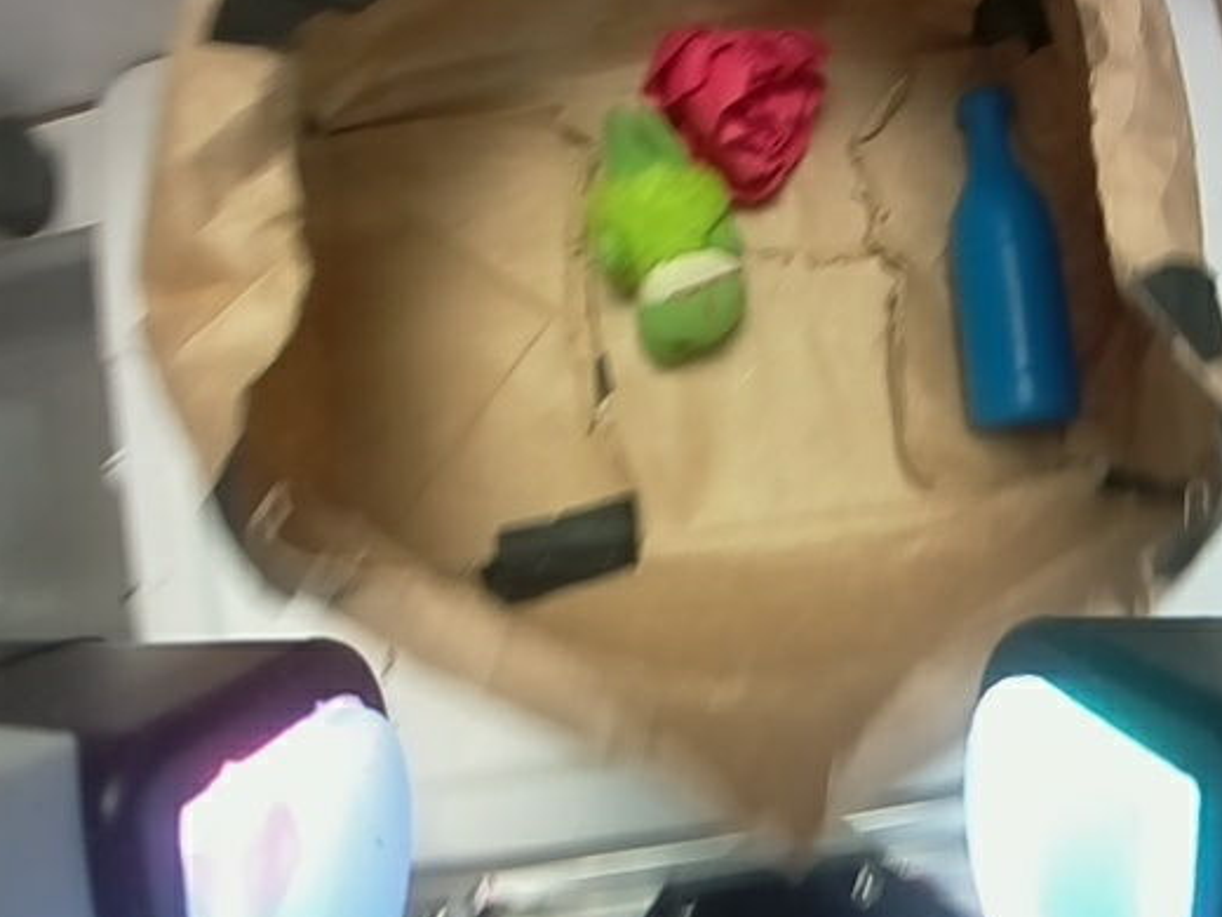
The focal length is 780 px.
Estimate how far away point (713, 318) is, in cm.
23.9
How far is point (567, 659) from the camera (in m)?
0.144
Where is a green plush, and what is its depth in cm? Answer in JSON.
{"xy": [666, 243], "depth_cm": 23.8}
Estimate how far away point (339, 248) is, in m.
0.269
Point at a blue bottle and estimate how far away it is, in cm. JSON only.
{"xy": [1021, 382], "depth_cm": 23.1}
